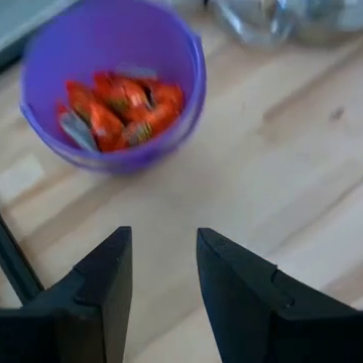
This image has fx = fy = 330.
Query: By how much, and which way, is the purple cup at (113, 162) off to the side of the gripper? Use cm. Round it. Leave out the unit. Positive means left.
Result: 3
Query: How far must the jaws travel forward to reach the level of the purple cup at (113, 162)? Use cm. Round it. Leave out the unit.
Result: 15
